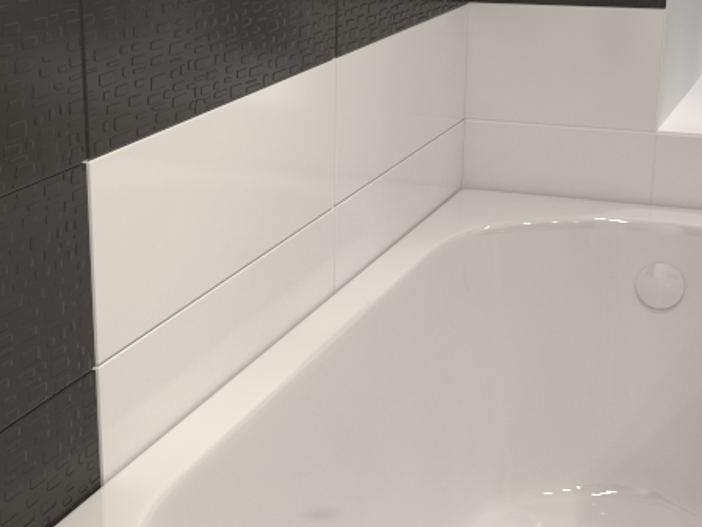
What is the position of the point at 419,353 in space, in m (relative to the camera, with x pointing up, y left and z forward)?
(-0.19, -0.14, 2.88)

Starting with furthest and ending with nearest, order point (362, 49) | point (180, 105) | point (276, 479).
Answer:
point (362, 49)
point (276, 479)
point (180, 105)

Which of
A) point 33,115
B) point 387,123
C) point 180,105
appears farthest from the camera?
point 387,123

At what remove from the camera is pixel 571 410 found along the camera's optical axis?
3290 millimetres

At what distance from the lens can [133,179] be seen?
186 cm

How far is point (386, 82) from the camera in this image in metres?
2.83

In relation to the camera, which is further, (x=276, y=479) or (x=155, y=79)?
(x=276, y=479)

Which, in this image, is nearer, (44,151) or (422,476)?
(44,151)

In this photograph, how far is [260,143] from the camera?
7.41 feet

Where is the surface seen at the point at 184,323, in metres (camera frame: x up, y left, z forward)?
(-0.09, 0.25, 2.06)

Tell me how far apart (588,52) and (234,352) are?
1.42m

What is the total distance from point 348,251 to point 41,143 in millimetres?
1163

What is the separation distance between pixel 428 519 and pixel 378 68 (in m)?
0.95

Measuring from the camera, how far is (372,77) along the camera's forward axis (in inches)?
108

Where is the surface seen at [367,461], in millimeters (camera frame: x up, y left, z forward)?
(-369, -29, 2601)

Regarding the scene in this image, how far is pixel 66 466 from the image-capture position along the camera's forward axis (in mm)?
1774

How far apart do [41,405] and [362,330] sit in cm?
96

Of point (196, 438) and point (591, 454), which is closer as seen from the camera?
point (196, 438)

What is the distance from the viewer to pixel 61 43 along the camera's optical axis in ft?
5.41

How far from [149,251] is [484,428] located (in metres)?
1.45

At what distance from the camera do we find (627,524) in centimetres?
317

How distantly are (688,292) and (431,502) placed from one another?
0.76 metres

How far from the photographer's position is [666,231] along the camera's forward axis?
3.19 m
